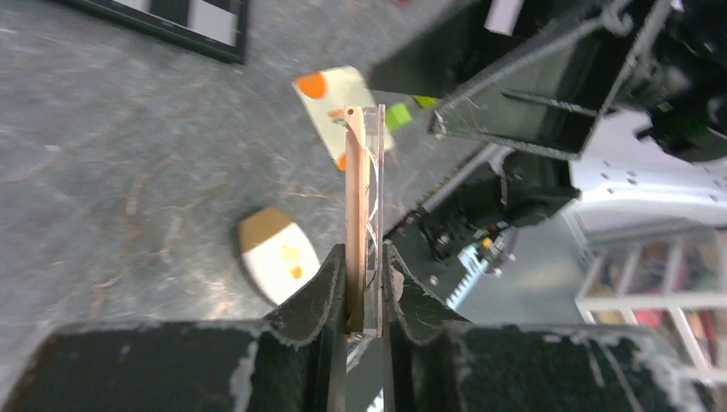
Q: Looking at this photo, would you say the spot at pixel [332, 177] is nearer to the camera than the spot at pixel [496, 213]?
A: Yes
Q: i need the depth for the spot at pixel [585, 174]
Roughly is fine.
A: 16 inches
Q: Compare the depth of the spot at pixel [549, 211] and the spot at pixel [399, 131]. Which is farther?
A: The spot at pixel [399, 131]
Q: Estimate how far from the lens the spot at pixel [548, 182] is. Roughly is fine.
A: 16 inches
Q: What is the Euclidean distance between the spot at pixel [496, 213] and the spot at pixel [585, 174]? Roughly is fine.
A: 4 inches
